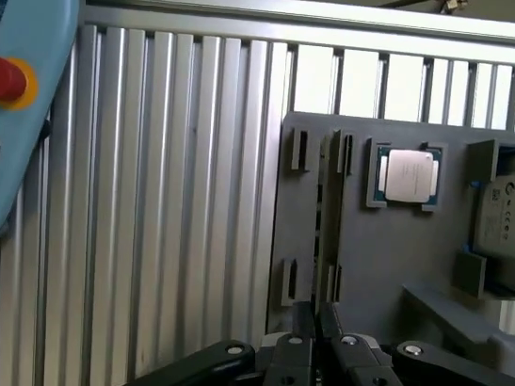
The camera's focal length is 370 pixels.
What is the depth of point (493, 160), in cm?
28.1
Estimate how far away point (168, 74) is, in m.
0.313
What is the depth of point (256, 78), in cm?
31.6
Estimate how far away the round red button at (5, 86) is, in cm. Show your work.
True size ≈ 2.7 cm
Edges: (5, 59), (5, 101)
Apparent size = 101 - 59 = 42 px
Distance from the camera = focal length × true size / apparent size = 370 × 2.7 / 42 = 23.8 cm
